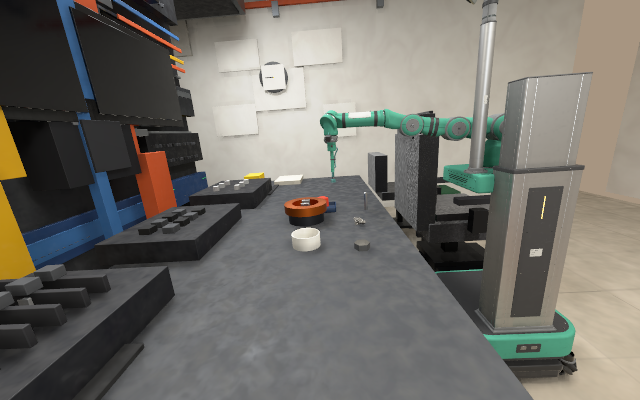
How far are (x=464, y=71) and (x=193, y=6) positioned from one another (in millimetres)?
3366

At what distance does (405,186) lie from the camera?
1.861m

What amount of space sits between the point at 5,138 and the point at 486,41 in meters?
1.587

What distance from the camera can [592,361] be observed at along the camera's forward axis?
1.209 meters

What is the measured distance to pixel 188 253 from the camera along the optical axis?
0.871 metres

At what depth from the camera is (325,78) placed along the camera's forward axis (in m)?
3.364

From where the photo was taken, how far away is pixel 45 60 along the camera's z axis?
815 millimetres

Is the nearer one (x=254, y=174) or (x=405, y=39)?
(x=254, y=174)

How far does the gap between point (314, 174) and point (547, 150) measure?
115.85 inches

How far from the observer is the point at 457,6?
311.7 cm

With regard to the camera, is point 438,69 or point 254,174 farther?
point 438,69

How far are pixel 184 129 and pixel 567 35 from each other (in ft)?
15.165

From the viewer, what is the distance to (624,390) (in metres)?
1.073

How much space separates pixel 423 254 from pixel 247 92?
117.72 inches

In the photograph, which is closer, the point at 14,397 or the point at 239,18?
the point at 14,397

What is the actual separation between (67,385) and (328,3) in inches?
154.19

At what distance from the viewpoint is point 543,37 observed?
10.439 ft

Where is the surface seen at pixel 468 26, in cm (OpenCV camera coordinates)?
(187.3, -218.8, 317.0)

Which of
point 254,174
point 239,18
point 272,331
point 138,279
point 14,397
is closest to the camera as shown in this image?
point 14,397

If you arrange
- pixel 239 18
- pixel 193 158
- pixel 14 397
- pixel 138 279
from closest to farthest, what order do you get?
pixel 14 397 < pixel 138 279 < pixel 193 158 < pixel 239 18

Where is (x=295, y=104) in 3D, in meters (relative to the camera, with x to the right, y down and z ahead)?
(-0.335, -1.305, 3.434)

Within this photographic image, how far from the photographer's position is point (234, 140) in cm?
360.4

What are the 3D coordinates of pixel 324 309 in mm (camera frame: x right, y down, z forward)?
(11, 257, 590)
